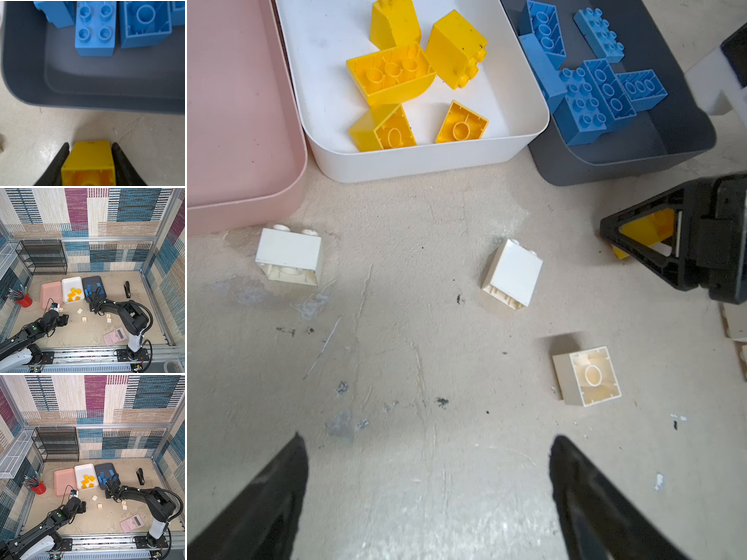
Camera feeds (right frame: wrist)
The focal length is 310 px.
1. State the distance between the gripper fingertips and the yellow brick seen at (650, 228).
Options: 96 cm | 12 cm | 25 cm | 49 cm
25 cm
